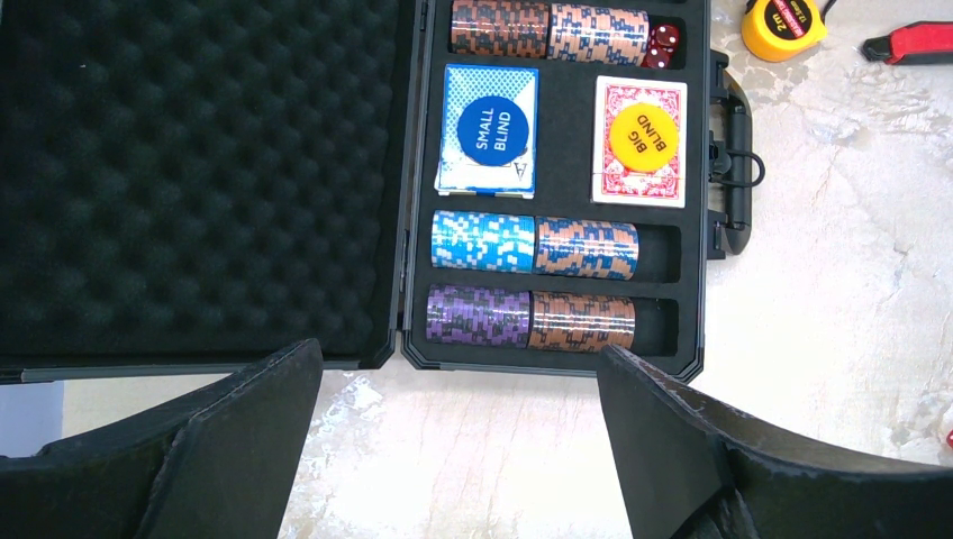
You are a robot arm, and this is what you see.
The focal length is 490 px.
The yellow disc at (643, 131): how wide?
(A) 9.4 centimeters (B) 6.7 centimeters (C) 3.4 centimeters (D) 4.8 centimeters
D
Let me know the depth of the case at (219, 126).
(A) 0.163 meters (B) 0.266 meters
B
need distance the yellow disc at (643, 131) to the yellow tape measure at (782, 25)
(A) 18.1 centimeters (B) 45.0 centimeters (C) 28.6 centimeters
A
